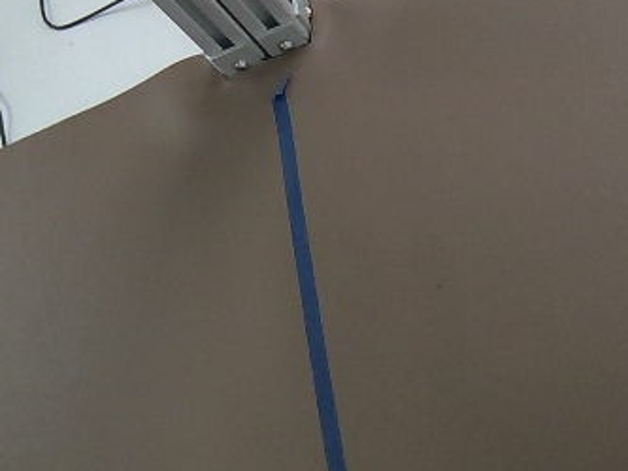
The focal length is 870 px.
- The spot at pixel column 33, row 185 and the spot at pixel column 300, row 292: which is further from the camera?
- the spot at pixel column 33, row 185
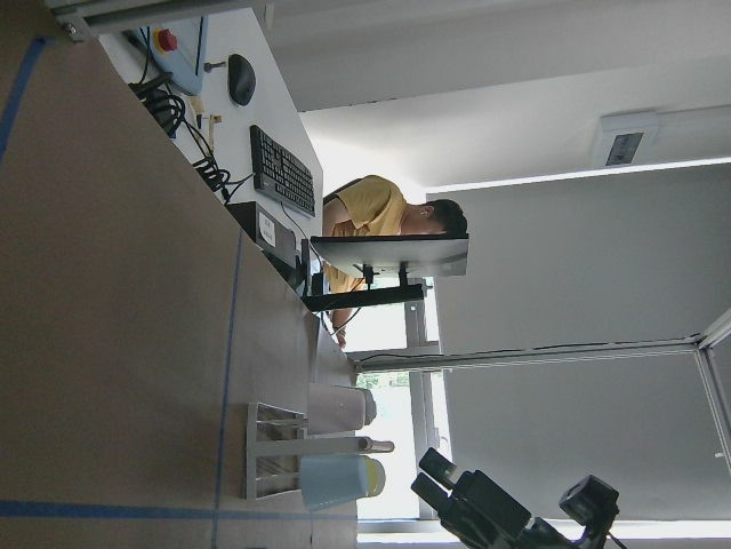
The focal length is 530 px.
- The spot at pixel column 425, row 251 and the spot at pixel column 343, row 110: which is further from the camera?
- the spot at pixel column 343, row 110
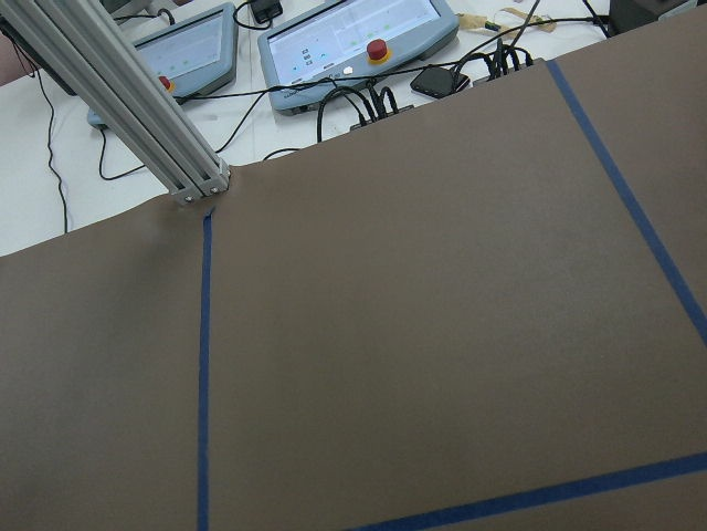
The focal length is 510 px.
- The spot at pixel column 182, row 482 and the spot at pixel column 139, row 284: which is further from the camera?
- the spot at pixel column 139, row 284
